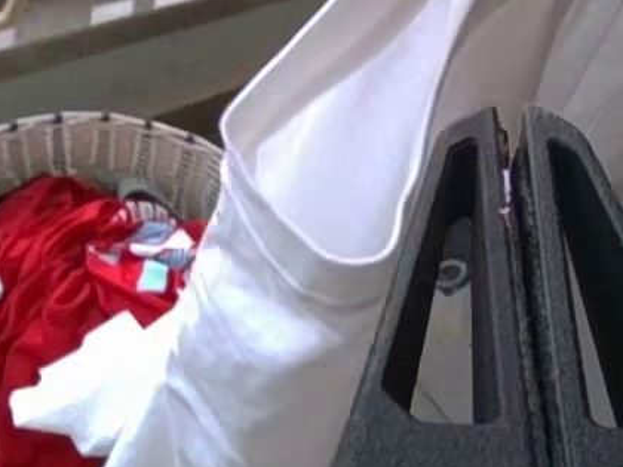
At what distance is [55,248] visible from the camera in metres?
0.814

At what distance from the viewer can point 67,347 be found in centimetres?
77.8

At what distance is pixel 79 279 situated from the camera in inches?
31.72

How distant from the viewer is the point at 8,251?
2.723 feet

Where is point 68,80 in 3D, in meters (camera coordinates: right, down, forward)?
(-0.279, -0.180, 1.151)

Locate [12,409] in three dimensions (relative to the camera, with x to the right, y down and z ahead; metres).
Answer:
(-0.223, 0.132, 0.764)

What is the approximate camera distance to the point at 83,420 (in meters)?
0.742

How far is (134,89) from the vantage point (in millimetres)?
1238

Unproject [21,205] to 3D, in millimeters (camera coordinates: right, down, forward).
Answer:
(-254, -27, 888)

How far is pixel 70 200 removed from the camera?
892mm

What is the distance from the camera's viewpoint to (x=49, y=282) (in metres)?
0.807

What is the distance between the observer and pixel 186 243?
87.8 cm
